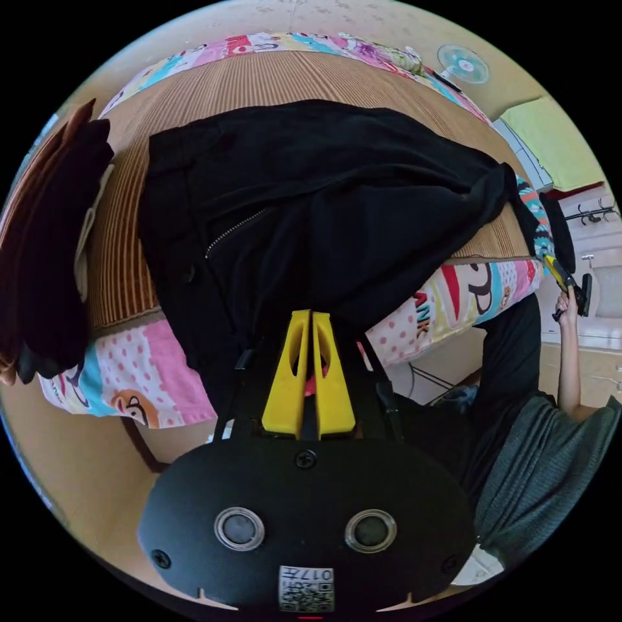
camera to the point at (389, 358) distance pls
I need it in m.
The point at (389, 358) sits about 0.216 m away.
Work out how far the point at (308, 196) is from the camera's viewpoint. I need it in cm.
Around 14.7 cm.
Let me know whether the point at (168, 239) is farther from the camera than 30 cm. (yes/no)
no
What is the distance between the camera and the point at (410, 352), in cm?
Looks like 22.7 cm.
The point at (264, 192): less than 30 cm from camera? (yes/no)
yes
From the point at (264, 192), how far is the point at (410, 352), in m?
I'd say 0.258 m.
